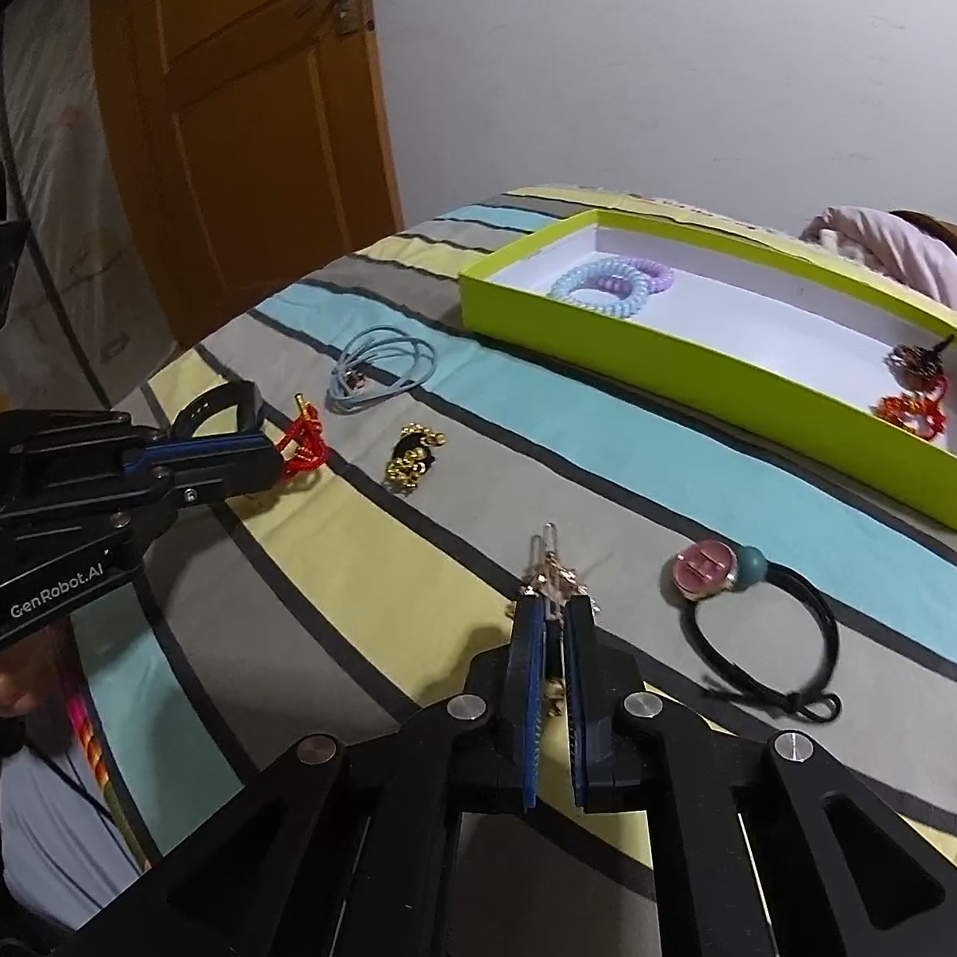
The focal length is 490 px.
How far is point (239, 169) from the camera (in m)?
0.821
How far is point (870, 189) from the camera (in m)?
0.915
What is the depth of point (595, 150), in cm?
102.0
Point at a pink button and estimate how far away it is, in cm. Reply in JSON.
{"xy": [702, 570], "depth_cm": 13.9}
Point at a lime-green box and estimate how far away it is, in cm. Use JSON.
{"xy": [763, 339], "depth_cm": 24.2}
